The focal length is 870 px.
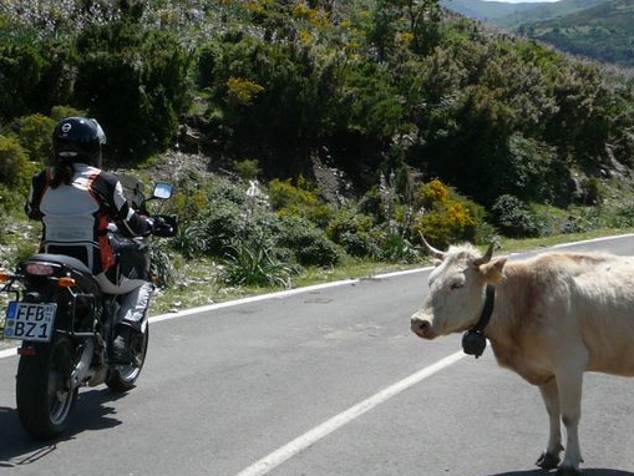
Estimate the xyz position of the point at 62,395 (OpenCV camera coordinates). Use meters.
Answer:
(-1.87, 1.16, 6.42)

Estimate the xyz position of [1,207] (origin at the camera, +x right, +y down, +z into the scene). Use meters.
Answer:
(-5.26, -0.51, 14.53)

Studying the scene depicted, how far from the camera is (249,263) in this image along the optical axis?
1464 centimetres

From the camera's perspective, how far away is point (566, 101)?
34.8 metres

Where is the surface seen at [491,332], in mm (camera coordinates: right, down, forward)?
(1194, 643, 5938)

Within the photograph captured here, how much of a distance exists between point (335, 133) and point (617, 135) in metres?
19.1

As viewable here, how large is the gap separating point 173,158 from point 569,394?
16123 mm

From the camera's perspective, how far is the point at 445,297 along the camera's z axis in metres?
5.66

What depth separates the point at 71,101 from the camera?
1967 cm

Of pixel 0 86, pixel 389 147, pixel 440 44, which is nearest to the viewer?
pixel 0 86

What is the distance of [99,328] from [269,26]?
26.8 m

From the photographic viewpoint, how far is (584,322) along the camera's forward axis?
5.83 meters

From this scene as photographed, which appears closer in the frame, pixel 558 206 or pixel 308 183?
pixel 308 183

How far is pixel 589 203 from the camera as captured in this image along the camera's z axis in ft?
106

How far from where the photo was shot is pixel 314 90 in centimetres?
2383

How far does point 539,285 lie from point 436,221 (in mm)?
14883

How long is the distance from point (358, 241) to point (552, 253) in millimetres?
12502

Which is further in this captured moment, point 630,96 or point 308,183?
point 630,96

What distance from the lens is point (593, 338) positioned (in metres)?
5.85

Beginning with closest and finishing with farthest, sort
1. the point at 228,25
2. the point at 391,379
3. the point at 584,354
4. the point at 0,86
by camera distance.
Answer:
the point at 584,354
the point at 391,379
the point at 0,86
the point at 228,25

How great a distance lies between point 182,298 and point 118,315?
17.9ft

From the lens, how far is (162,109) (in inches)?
809
